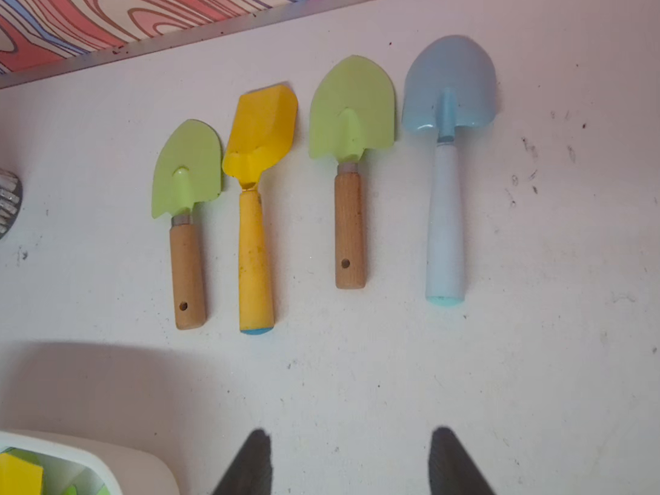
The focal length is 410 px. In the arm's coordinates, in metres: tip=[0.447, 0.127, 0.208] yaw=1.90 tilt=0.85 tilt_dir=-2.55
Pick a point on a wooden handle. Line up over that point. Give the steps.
Wooden handle: at (183, 234)
Spot straight below the gripper: (432, 405)
Error right in the picture: about -0.194 m
Error up in the picture: about 0.119 m
Picture right, in the arm's axes = (cos(yaw), sin(yaw)) = (cos(1.90), sin(1.90)) = (-0.323, 0.946)
Picture up, in the arm's axes = (-sin(yaw), cos(yaw)) = (-0.946, -0.323)
Move = error right * picture right + error up * picture up = -0.194 * (-0.323, 0.946) + 0.119 * (-0.946, -0.323) = (-0.050, -0.222) m
Goal = tip + move = (0.447, 0.127) + (-0.050, -0.222) = (0.397, -0.095) m
Distance to move = sqrt((-0.050)^2 + (-0.222)^2) = 0.228 m
Lined up before moving (within 0.02 m)? 0.228 >= 0.02, so no
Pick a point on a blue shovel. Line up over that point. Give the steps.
Blue shovel: at (450, 86)
Spot straight below the gripper: (432, 405)
Error right in the picture: about 0.028 m
Error up in the picture: about 0.207 m
Picture right, in the arm's axes = (cos(yaw), sin(yaw)) = (cos(1.90), sin(1.90)) = (-0.323, 0.946)
Picture up, in the arm's axes = (-sin(yaw), cos(yaw)) = (-0.946, -0.323)
Move = error right * picture right + error up * picture up = 0.028 * (-0.323, 0.946) + 0.207 * (-0.946, -0.323) = (-0.205, -0.040) m
Goal = tip + move = (0.447, 0.127) + (-0.205, -0.040) = (0.242, 0.087) m
Distance to move = sqrt((-0.205)^2 + (-0.040)^2) = 0.209 m
Lined up before moving (within 0.02 m)? 0.209 >= 0.02, so no
